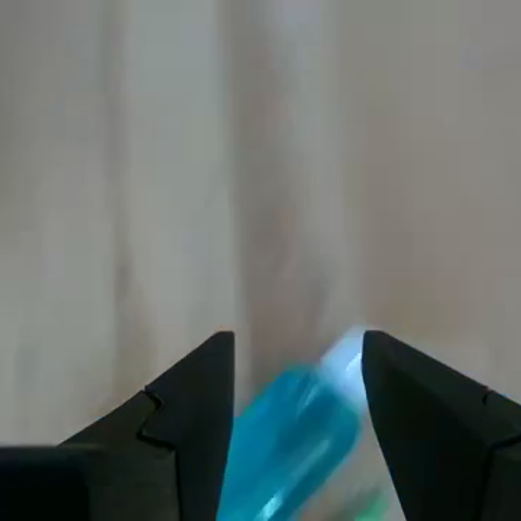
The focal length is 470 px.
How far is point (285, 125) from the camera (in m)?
0.187
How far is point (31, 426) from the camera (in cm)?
16.1
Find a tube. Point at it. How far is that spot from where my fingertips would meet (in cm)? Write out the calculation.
Where the fingertips would meet: pixel (297, 347), depth ≈ 11.0 cm
Tube: pixel (287, 436), depth ≈ 15.4 cm
Forward = object depth − fingertip depth = 15.4 − 11.0 = 4.4 cm
Right of the fingertips ≈ 0.1 cm
Down from the fingertips ≈ 3.7 cm
Total distance = √(forward² + right² + down²) = √(4.4² + 0.1² + 3.7²) = 5.7 cm
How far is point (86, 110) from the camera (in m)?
0.180
